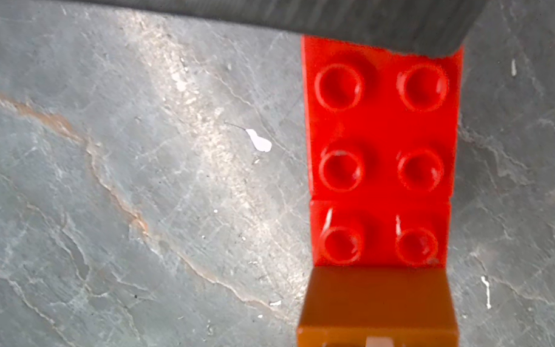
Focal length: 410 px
Please verify whether the lens is less than 300 millimetres from pixel <543, 64>.
yes
Please verify whether the lens is less than 85 millimetres from pixel <232, 223>.
no
Please verify whether the lens is less than 85 millimetres from pixel <522, 308>.
no
Please verify whether the lens is less than 100 millimetres from pixel <33, 248>.
no
Please verify whether the lens is less than 400 millimetres from pixel <260, 163>.
yes
Please verify whether the lens is less than 280 millimetres from pixel <530, 112>.
yes
Any idea how far pixel <543, 64> is from pixel <530, 112>?
roughly 18 millimetres
